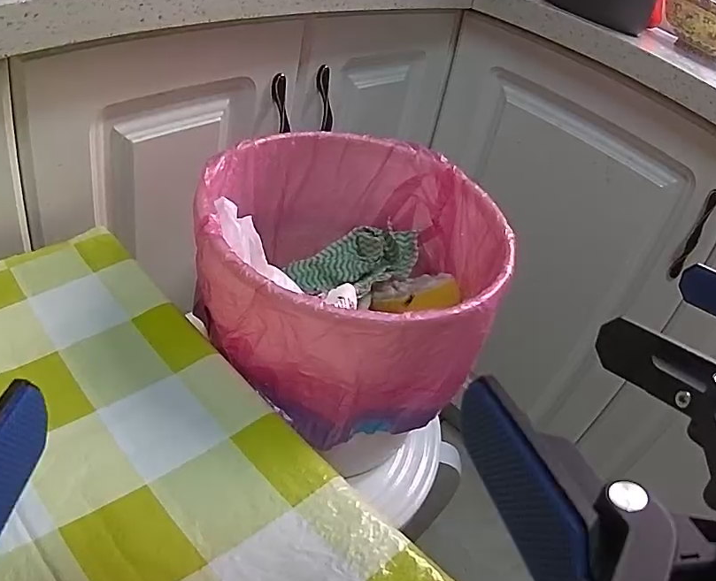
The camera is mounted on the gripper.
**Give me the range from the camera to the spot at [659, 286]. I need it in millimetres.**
661 millimetres

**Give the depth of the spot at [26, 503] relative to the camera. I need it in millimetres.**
234 millimetres

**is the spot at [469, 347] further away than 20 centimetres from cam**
yep

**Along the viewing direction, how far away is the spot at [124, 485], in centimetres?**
26.3 centimetres

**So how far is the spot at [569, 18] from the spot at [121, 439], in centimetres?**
63.8 centimetres

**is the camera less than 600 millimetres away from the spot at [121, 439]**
yep

